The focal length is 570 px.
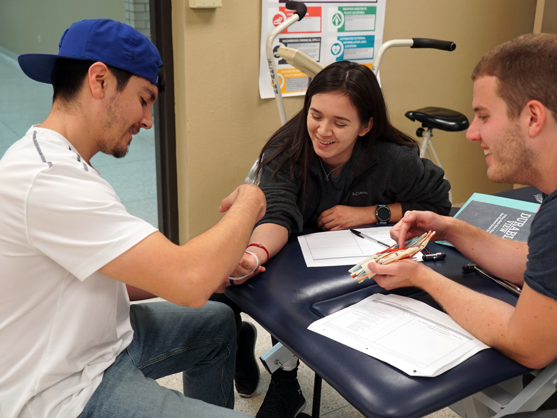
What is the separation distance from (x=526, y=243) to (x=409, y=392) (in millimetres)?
647

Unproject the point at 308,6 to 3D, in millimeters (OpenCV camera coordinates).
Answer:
(144, -945, 2652)

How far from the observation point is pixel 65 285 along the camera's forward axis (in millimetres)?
1061

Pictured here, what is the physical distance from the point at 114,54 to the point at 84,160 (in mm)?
220

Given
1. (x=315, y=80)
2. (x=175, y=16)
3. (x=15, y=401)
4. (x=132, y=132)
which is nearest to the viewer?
(x=15, y=401)

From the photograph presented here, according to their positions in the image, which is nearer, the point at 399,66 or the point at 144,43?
the point at 144,43

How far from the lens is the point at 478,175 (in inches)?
146

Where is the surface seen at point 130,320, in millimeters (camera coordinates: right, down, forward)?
(-355, 269, 1389)

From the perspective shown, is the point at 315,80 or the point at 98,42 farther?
the point at 315,80

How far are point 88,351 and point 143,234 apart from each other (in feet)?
0.95

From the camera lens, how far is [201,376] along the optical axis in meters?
1.51

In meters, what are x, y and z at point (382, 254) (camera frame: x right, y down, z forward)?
(0.24, 0.10, 1.28)

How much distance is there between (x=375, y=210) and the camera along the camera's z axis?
68.5 inches

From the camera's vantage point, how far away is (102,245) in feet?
3.26

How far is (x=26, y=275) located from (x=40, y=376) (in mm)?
183

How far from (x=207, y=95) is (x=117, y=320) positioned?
4.87 ft

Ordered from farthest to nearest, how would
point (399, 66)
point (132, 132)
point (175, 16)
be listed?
point (399, 66), point (175, 16), point (132, 132)

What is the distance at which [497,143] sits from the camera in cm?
113

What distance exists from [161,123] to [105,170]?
0.99m

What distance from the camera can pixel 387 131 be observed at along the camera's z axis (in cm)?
187

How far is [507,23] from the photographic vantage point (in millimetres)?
3441

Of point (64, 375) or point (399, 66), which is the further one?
point (399, 66)

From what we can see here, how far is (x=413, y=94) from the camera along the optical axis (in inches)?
126
